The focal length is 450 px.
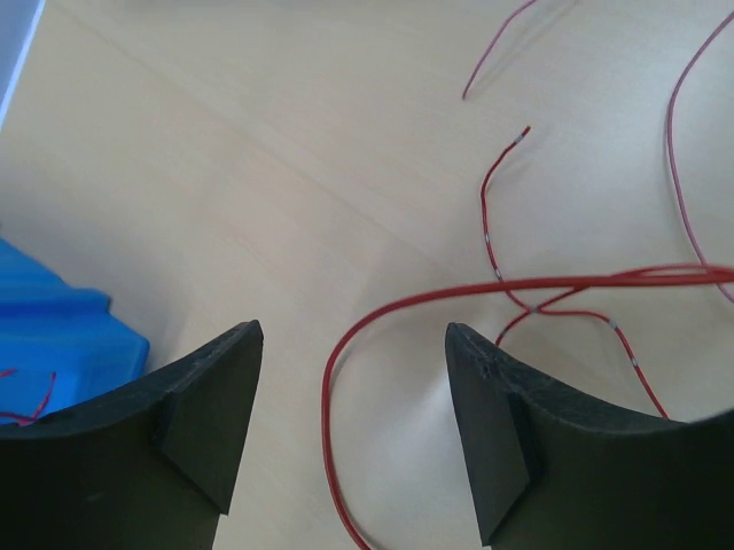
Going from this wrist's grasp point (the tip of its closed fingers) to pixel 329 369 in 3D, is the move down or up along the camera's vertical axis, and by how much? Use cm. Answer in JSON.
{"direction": "down", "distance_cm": 2.6}

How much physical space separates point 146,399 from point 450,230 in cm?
14.0

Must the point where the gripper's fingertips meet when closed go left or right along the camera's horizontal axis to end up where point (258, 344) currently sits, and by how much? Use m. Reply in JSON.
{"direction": "left", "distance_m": 0.031}

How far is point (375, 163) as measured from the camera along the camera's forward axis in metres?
0.21

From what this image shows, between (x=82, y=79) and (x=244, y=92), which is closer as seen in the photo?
(x=244, y=92)

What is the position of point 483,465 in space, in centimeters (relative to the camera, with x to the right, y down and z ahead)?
(2.6, 4.2, 10.2)

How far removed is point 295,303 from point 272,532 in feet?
0.40

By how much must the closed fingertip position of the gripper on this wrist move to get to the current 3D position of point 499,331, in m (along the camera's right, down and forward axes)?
(0.059, 0.004, 0.035)

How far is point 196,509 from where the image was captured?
9.4 cm

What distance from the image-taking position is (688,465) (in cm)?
4.1

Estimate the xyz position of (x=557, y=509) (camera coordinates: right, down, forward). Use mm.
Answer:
(27, 33, 65)

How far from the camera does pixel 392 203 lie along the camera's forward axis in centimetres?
20.3

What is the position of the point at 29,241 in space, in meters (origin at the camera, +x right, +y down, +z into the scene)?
(-0.245, -0.029, 0.318)

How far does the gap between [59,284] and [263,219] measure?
0.16 metres

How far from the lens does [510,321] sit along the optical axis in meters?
0.18

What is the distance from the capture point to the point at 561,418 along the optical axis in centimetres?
6.9

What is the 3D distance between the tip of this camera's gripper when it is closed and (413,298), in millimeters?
56

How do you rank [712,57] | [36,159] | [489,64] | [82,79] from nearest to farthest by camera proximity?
[712,57]
[489,64]
[82,79]
[36,159]

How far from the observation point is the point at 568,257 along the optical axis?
0.569 ft

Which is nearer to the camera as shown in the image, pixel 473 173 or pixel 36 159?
pixel 473 173

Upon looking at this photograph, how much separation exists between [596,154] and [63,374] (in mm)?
251

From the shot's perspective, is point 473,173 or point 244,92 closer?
point 473,173

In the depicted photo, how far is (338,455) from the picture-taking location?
0.22 metres

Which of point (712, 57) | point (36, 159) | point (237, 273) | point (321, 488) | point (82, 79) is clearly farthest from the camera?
point (36, 159)

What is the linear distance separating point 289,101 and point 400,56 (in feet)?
0.20

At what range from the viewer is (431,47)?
195 millimetres

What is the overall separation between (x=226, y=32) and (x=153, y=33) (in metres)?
0.06
